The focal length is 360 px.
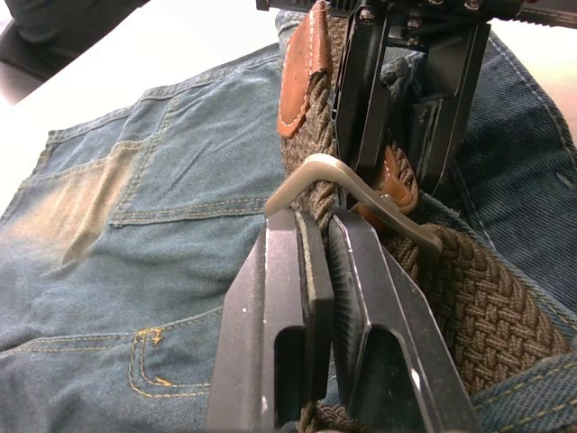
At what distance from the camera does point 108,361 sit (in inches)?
7.56

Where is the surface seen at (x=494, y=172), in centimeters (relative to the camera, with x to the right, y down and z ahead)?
(9.2, -1.8, 15.3)

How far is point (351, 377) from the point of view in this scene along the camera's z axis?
64mm

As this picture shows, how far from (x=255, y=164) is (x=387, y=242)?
0.149m

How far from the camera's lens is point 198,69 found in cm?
36.3

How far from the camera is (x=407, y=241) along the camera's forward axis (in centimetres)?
9.9

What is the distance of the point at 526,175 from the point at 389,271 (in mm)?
116

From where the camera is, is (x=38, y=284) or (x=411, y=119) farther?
(x=38, y=284)

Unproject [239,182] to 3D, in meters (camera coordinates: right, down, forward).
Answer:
(-0.030, -0.021, 0.233)

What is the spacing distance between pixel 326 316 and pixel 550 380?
5.8 cm

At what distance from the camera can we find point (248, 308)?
62 millimetres

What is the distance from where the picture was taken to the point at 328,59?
0.114 metres

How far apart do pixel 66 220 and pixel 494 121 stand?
1.124ft

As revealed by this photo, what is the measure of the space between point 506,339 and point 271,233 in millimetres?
65

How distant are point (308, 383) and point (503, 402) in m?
0.050

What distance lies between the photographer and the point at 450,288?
98mm

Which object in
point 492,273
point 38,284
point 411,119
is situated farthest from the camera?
point 38,284

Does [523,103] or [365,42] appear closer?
[365,42]

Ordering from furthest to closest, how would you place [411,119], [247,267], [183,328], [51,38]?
1. [51,38]
2. [183,328]
3. [411,119]
4. [247,267]

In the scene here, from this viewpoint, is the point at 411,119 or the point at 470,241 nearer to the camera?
the point at 470,241

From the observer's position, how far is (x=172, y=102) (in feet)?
1.140

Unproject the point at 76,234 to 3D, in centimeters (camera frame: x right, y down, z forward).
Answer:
(-17.7, 1.7, 29.7)

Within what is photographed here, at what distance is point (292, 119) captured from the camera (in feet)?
0.401
